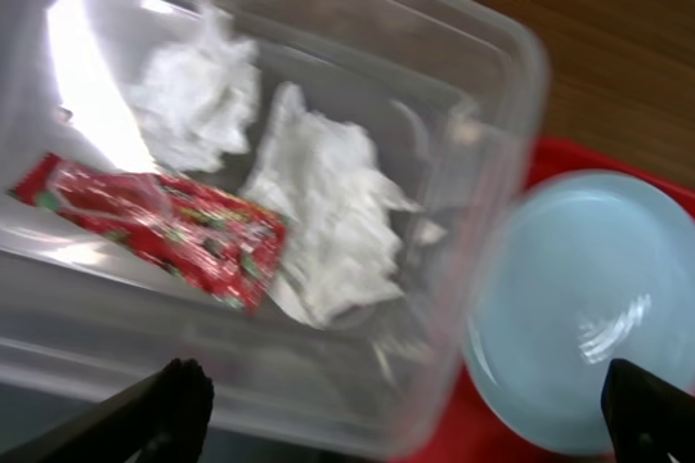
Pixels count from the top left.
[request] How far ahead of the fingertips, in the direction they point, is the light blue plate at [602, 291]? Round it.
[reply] Looks like 17 centimeters.
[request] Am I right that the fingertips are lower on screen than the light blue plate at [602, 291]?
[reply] Yes.
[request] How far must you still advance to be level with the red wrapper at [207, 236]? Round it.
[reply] Approximately 13 centimeters.
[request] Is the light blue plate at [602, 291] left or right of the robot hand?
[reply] Right, I think.
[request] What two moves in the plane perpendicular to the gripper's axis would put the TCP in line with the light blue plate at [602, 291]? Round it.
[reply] It's 14 centimeters to the right and 9 centimeters down.
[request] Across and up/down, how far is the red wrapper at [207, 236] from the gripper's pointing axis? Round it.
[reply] To center the red wrapper at [207, 236] on the tool axis, the gripper moves 11 centimeters to the left and 3 centimeters down.
